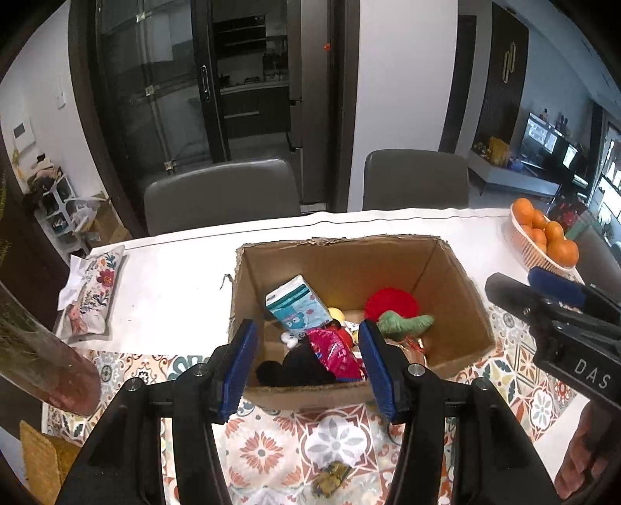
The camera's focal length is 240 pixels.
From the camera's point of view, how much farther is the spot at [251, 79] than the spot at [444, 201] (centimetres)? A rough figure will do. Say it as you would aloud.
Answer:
one hundred eighty-three centimetres
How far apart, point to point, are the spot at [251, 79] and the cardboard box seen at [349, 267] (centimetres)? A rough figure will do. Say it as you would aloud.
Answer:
three hundred thirty-eight centimetres
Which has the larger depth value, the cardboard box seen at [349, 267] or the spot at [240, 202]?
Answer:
the spot at [240, 202]
